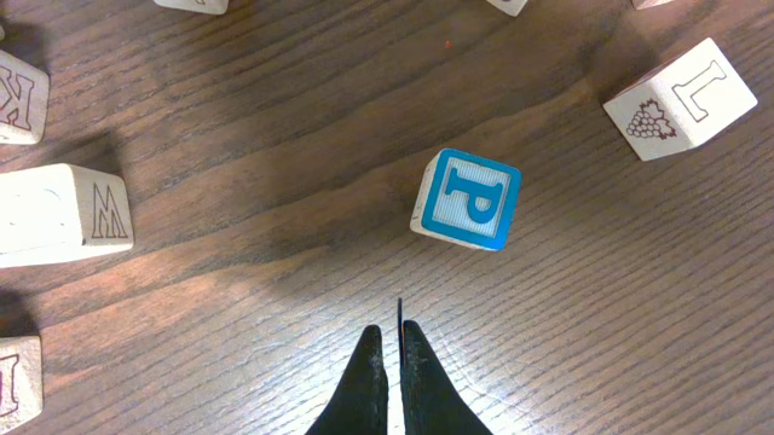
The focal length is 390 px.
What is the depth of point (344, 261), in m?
0.161
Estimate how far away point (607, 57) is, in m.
0.173
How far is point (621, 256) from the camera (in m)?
0.167
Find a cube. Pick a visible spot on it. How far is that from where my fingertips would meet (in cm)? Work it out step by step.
Where the fingertips would meet: pixel (382, 359), depth ≈ 9.5 cm
Cube: pixel (472, 185), depth ≈ 13.4 cm
Forward = object depth - fingertip depth = 13.4 - 9.5 = 3.9 cm
Right of the fingertips ≈ 3.0 cm
Down from the fingertips ≈ -4.5 cm
Straight-line distance = sqrt(forward^2 + right^2 + down^2) = sqrt(3.9^2 + 3.0^2 + (-4.5)^2) = 6.7 cm
